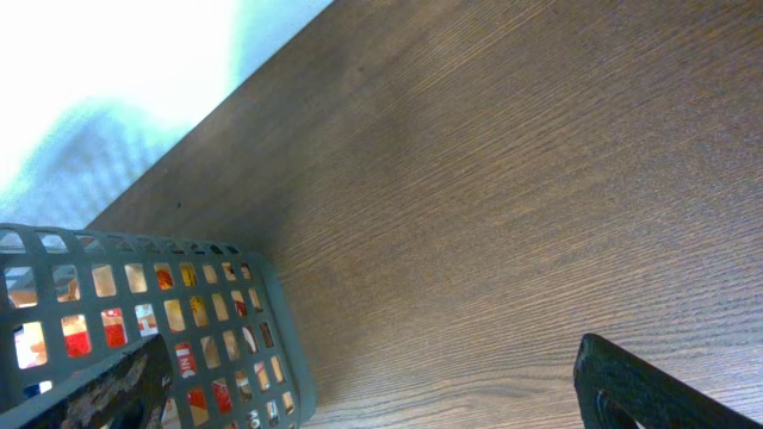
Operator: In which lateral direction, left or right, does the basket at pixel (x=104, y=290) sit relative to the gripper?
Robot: left
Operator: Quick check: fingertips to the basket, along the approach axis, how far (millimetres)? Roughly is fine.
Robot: 154 millimetres
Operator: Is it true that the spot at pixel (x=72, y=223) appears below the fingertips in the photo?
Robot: no
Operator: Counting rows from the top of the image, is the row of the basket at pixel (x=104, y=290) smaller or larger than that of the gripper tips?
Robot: smaller
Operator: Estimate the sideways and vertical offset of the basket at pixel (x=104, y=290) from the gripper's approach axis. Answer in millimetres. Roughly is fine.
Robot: left by 198 millimetres / down by 94 millimetres
